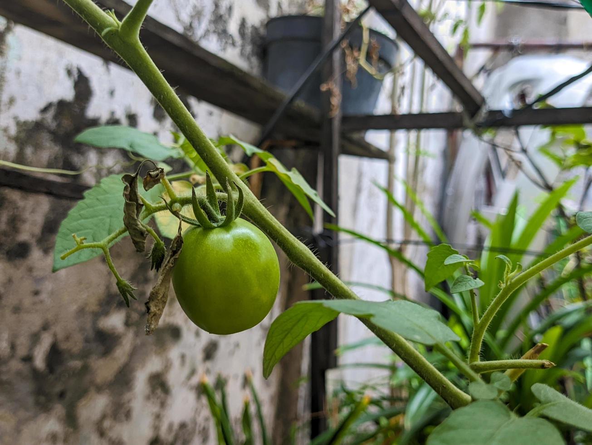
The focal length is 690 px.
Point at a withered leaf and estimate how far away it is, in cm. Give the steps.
Location: (162, 285)
Edge pixels: (147, 334), (180, 221)
Span in the image = √((180 - 147)² + (334 - 221)²) = 118 px
Real span ≈ 5.6 cm
Distance = focal length · real span / span in the image = 690 · 5.6 / 118 = 32.7 cm
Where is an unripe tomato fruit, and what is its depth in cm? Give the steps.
Location: (226, 277)
Edge pixels: (217, 333), (236, 219)
Span in the image = √((236 - 217)² + (333 - 219)²) = 116 px
Real span ≈ 5.5 cm
Distance = focal length · real span / span in the image = 690 · 5.5 / 116 = 32.7 cm
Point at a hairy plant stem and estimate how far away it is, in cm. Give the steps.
Location: (510, 365)
Edge pixels: (471, 366), (554, 363)
Span in the image = √((554 - 471)² + (366 - 363)²) = 83 px
Real span ≈ 3.9 cm
Distance = focal length · real span / span in the image = 690 · 3.9 / 83 = 32.4 cm
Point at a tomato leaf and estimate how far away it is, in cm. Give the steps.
Location: (374, 310)
Edge pixels: (269, 332), (439, 318)
Span in the image = √((439 - 269)² + (332 - 318)²) = 171 px
Real span ≈ 7.2 cm
Distance = focal length · real span / span in the image = 690 · 7.2 / 171 = 29.1 cm
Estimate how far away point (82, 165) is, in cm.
78.3
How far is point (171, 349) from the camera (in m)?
0.987
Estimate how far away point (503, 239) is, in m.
1.314
